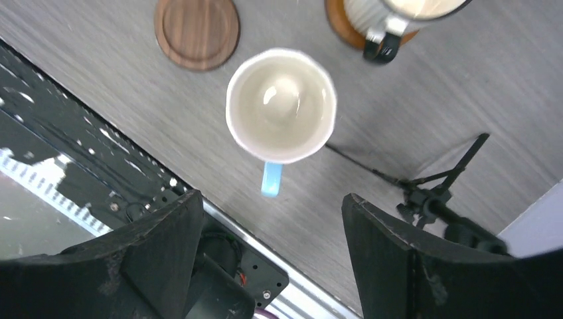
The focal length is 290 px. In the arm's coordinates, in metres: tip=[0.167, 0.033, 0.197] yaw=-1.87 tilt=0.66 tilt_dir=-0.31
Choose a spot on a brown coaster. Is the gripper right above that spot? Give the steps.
Brown coaster: at (196, 23)
Spot straight below the gripper: (272, 167)
Error right in the image: about -0.080 m
Error up in the image: about 0.127 m
Image right, in the arm's axes = (cos(yaw), sin(yaw)) = (cos(-1.87), sin(-1.87)) = (-0.295, -0.956)
Image up, in the arm's axes = (-sin(yaw), cos(yaw)) = (0.956, -0.295)
Move = error right * image right + error up * image up = -0.080 * (-0.295, -0.956) + 0.127 * (0.956, -0.295) = (0.145, 0.039) m
Goal = tip + move = (0.167, 0.033) + (0.145, 0.039) = (0.312, 0.072) m
Length of the move = sqrt(0.145^2 + 0.039^2) = 0.150 m
Lined up (within 0.02 m)? 0.150 >= 0.02, so no
